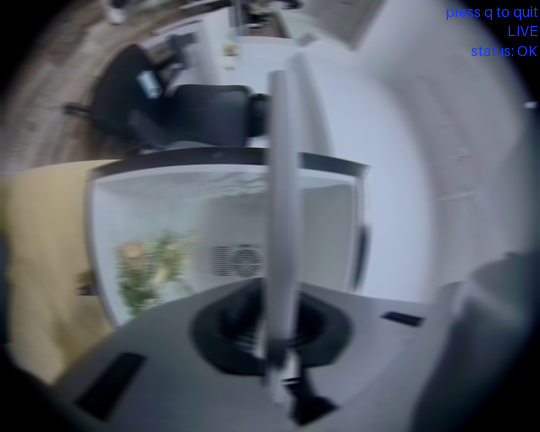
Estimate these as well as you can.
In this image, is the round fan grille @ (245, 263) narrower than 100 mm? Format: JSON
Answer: {"estimate": true}
